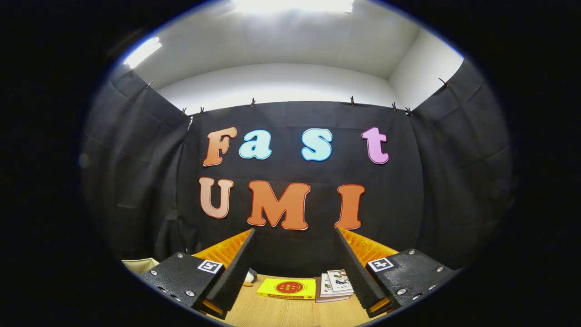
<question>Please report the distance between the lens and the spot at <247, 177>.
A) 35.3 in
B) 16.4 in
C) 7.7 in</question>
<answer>A) 35.3 in</answer>
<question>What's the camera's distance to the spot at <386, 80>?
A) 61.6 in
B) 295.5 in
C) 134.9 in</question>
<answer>A) 61.6 in</answer>
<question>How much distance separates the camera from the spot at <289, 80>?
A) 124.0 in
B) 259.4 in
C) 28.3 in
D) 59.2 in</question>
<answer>D) 59.2 in</answer>
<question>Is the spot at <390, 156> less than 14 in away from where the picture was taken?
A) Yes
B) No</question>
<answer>B) No</answer>
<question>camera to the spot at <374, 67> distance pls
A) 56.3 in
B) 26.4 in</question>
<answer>A) 56.3 in</answer>
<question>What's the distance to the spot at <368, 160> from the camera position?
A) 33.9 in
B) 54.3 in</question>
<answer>A) 33.9 in</answer>
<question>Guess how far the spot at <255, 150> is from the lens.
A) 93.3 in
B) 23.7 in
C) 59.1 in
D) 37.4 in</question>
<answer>D) 37.4 in</answer>
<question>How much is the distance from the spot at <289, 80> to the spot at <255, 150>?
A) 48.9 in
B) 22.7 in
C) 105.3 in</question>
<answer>A) 48.9 in</answer>
